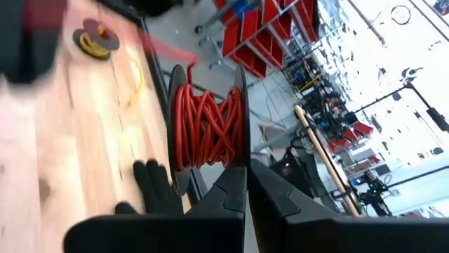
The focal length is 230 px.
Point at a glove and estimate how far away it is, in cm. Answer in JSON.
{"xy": [163, 201], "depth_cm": 34.8}
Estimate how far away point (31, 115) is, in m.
0.276
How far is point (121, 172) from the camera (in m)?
0.335
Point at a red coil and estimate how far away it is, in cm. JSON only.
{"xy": [209, 137], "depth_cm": 11.0}
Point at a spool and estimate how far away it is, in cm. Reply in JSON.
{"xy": [94, 31], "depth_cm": 39.2}
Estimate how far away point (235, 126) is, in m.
0.112
